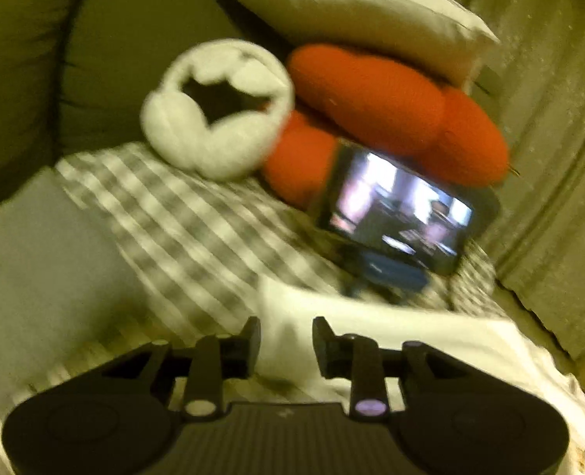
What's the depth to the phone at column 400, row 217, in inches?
9.4 in.
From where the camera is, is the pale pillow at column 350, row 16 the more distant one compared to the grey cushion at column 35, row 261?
Yes.
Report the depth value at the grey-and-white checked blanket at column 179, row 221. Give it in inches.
9.6 in.
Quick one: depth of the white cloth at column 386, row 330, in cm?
23.4 cm.
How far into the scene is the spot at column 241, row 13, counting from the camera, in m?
0.345 m.
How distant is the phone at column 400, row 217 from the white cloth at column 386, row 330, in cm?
9.8 cm.
